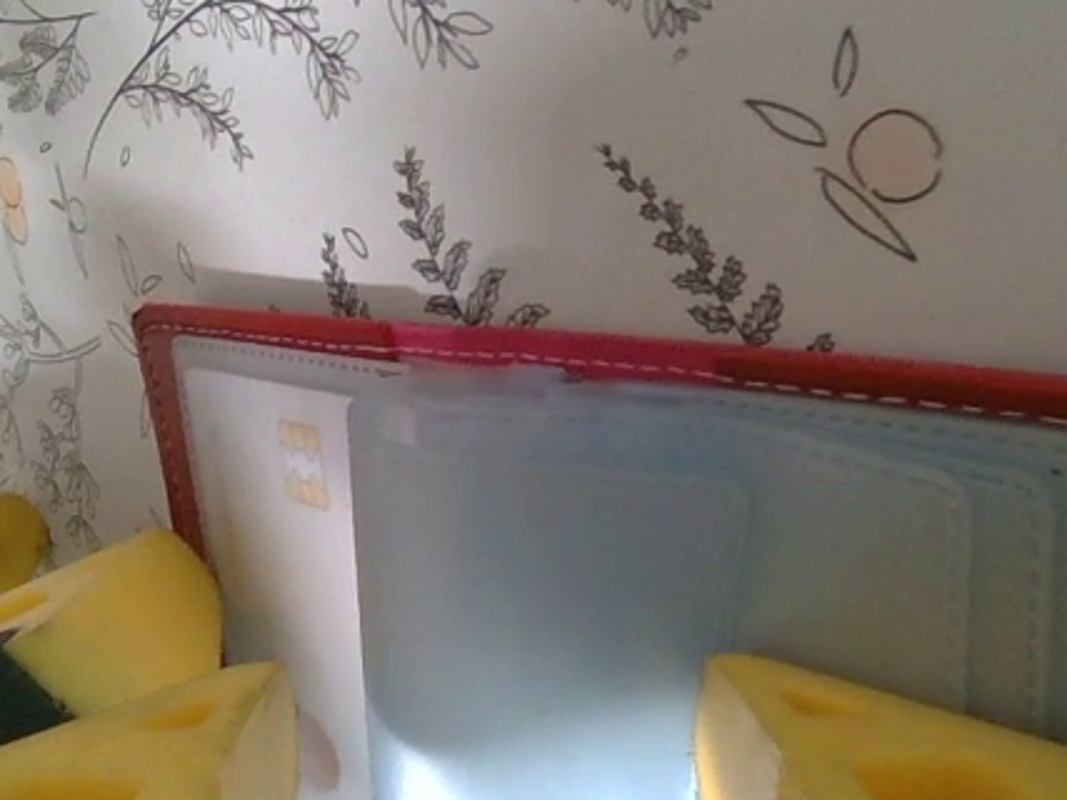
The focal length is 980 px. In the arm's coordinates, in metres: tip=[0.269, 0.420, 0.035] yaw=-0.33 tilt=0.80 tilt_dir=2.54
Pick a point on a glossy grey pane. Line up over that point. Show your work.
Glossy grey pane: at (518, 606)
Going straight down, the gripper lands at: (598, 640)
Error right in the image ~ -0.010 m
Error up in the image ~ 0.001 m
Image right, in the arm's axes = (cos(yaw), sin(yaw)) = (cos(-0.33), sin(-0.33)) = (0.946, -0.324)
Image up, in the arm's axes = (-sin(yaw), cos(yaw)) = (0.324, 0.946)
Move = error right * image right + error up * image up = -0.010 * (0.946, -0.324) + 0.001 * (0.324, 0.946) = (-0.009, 0.004) m
Target = tip + move = (0.269, 0.420) + (-0.009, 0.004) = (0.260, 0.424) m
Length of the move = sqrt((-0.009)**2 + 0.004**2) = 0.010 m
Already lined up (within 0.02 m)? 0.010 < 0.02, so yes
